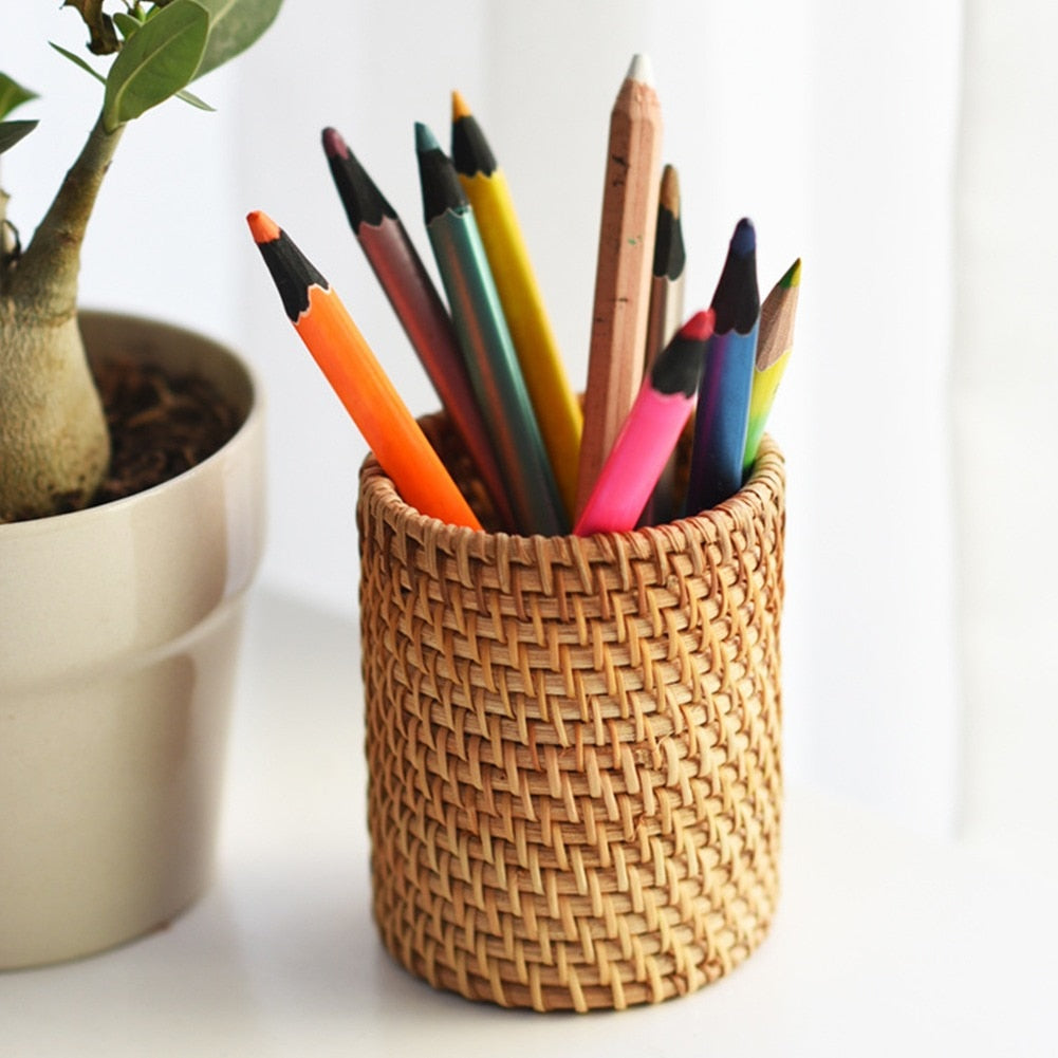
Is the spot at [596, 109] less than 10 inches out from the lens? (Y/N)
N

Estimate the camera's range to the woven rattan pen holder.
19.6 inches

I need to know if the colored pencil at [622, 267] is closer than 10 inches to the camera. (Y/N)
N

